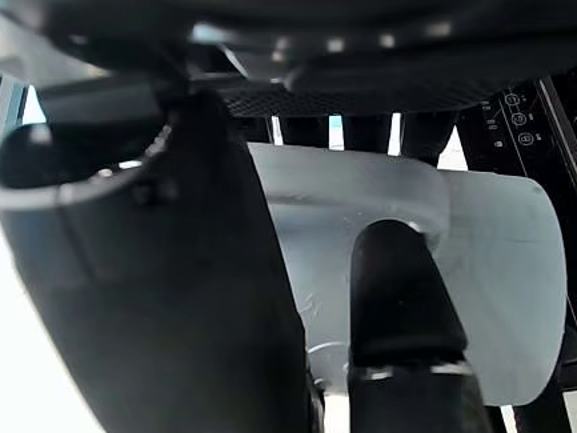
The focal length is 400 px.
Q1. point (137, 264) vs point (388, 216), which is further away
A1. Point (388, 216) is the farther one.

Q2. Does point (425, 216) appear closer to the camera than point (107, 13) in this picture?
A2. No

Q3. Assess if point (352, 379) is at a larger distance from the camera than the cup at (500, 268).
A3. No

